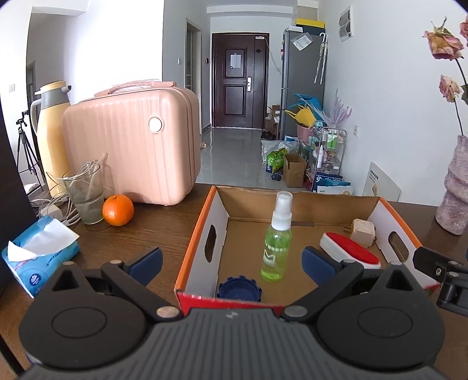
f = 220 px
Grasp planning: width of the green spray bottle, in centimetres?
3.0
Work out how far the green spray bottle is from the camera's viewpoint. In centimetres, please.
24.6
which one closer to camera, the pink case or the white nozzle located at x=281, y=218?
white nozzle
